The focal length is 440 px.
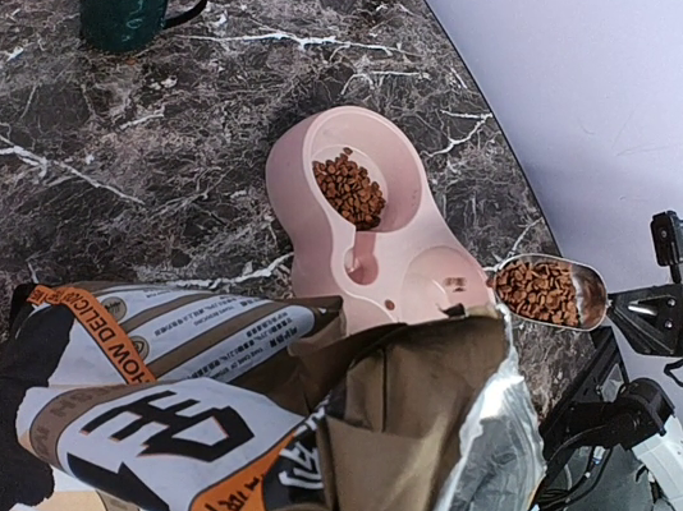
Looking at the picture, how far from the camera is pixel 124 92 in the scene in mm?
349

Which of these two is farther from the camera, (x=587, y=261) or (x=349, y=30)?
(x=587, y=261)

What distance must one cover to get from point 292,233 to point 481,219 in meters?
0.27

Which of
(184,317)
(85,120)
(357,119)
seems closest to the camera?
(184,317)

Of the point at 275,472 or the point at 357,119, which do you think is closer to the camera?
the point at 275,472

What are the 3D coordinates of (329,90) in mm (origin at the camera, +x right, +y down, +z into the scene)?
(-14, -185, 469)

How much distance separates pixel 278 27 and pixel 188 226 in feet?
0.87

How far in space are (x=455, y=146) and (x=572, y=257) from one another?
1.010 feet

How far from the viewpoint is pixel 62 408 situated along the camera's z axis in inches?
4.55

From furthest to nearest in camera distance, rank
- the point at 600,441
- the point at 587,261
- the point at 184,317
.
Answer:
the point at 587,261 → the point at 600,441 → the point at 184,317

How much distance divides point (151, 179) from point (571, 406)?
584 mm

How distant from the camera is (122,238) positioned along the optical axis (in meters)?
0.32

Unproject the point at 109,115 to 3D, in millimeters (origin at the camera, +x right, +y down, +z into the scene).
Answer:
(-204, -124, 336)

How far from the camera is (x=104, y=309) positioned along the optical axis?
17.1 cm

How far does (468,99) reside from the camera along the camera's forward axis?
60.0 cm

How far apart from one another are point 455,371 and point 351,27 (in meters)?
0.53

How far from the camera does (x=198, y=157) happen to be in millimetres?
372

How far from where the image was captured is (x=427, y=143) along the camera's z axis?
0.52 metres

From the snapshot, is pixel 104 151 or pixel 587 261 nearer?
pixel 104 151

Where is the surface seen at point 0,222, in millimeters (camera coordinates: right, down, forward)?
(-266, -27, 271)

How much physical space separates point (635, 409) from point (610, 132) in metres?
0.40

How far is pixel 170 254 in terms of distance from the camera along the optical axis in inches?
13.34

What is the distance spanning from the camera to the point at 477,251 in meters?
0.52
